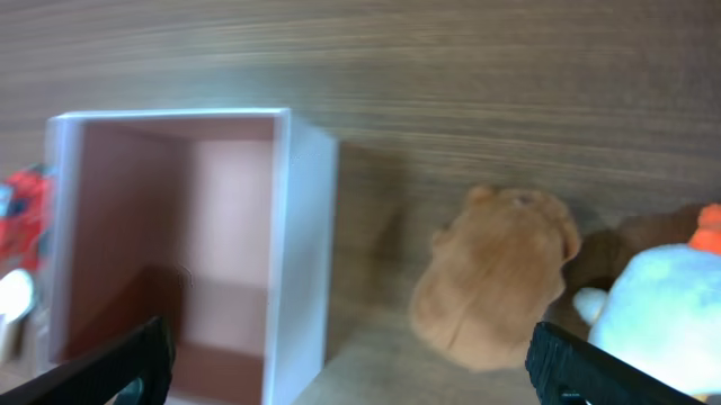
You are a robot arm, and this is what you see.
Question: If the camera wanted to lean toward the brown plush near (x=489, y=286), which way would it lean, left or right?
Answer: right

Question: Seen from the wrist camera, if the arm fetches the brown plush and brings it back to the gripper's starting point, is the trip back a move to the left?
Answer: yes

